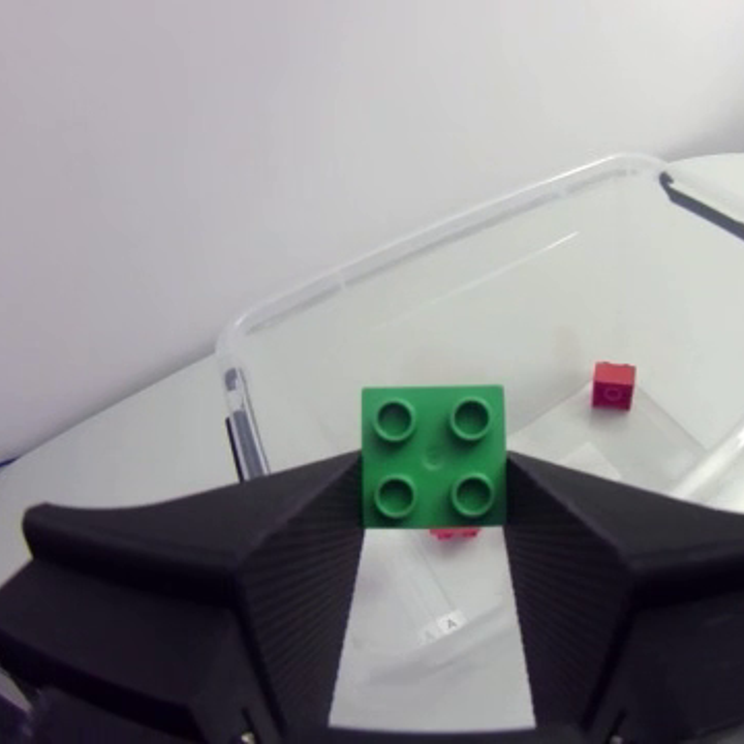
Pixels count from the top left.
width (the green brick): 3.1 centimeters.
